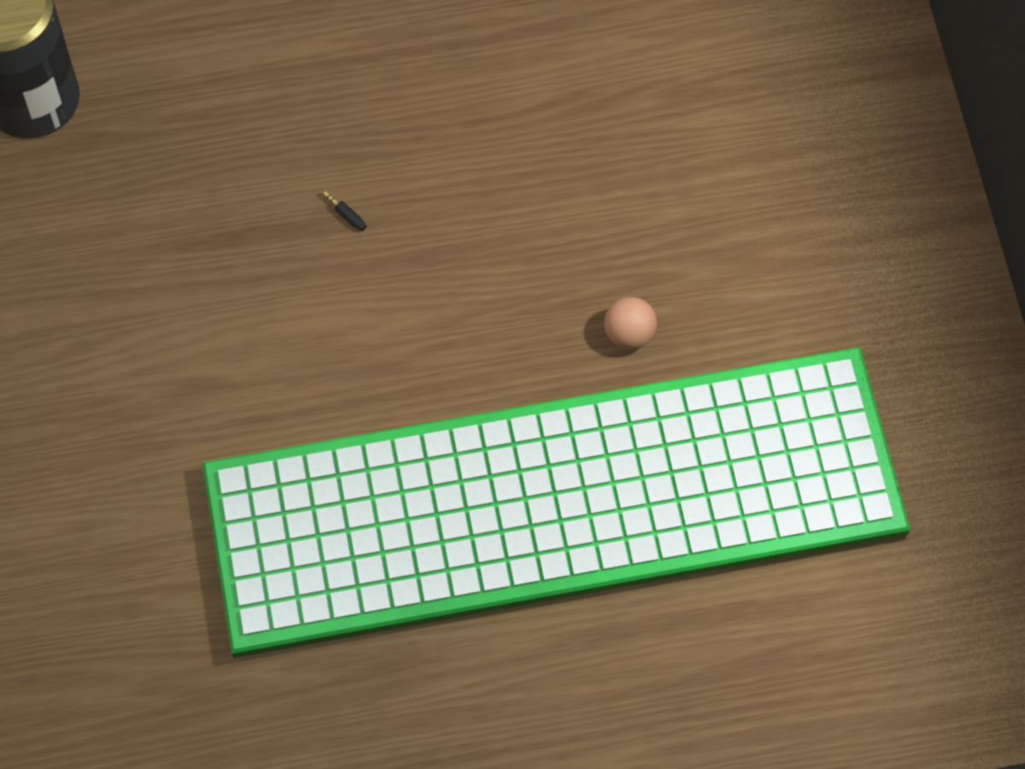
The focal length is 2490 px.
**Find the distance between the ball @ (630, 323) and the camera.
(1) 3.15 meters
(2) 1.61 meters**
(2)

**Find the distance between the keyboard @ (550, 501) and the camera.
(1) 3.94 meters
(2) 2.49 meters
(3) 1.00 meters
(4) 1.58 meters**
(4)

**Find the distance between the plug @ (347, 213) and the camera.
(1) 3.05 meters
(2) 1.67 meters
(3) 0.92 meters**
(2)

